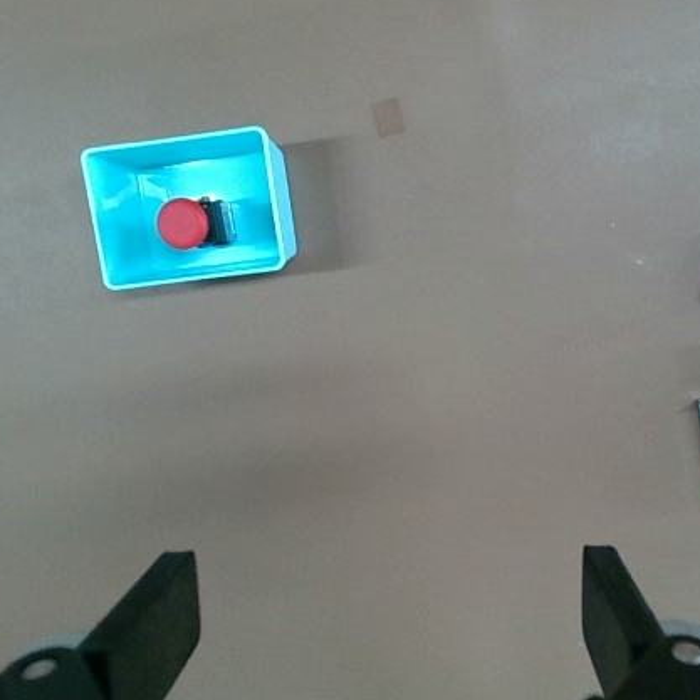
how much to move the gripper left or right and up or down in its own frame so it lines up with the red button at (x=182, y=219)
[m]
0.179 m to the left, then 0.107 m up.
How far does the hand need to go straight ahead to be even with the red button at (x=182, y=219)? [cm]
Approximately 33.1 cm.
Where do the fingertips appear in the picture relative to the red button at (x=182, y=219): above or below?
Below.
